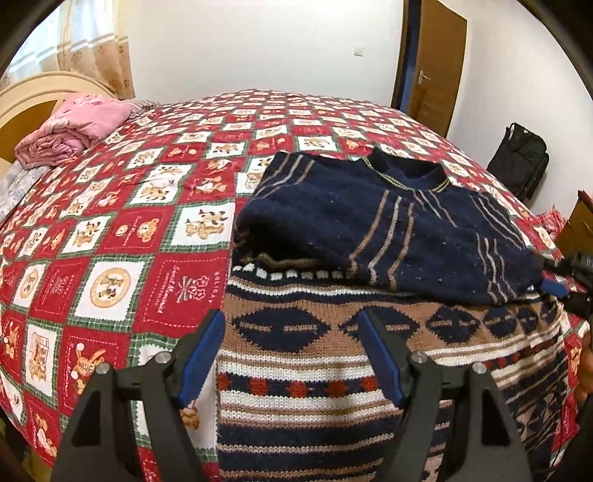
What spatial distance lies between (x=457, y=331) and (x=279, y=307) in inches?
6.10

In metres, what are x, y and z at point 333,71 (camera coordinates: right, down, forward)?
(0.399, -1.677, 1.570)

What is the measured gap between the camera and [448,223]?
0.761ft

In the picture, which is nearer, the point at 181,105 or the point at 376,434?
the point at 376,434

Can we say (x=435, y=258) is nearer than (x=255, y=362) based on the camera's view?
No

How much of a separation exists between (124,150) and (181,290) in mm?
525

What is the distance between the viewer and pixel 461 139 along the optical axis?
5.960ft

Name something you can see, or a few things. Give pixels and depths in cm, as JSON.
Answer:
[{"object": "patterned sweater", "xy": [334, 371], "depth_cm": 13.2}, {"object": "bedspread", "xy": [130, 230], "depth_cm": 23.4}]

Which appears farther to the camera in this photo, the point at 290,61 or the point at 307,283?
the point at 290,61

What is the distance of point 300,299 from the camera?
0.168 metres

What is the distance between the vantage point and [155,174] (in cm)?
33.5

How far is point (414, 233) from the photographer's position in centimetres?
20.6

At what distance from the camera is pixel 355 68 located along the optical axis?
1.551 metres

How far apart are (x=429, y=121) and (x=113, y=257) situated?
259.9cm

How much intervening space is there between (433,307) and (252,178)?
0.292 meters

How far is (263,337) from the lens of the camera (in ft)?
0.482

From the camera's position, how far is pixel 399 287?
0.571 feet

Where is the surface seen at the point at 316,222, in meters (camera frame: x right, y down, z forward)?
(0.023, -0.026, 0.194)
